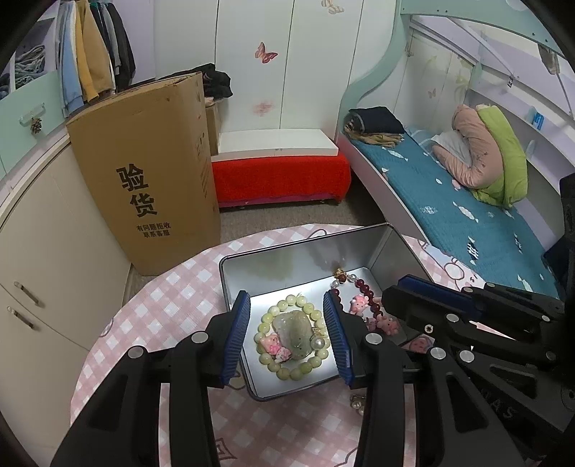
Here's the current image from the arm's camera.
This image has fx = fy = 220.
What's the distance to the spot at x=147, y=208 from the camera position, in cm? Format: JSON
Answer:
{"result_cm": 69.6}
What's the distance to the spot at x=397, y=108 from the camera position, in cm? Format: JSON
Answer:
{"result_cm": 125.9}
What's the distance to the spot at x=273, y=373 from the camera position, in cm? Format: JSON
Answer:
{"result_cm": 15.4}
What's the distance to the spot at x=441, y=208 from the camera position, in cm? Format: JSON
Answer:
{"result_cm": 81.5}
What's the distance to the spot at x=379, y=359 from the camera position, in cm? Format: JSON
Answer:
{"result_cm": 6.3}
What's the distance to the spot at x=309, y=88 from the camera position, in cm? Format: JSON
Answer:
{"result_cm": 111.8}
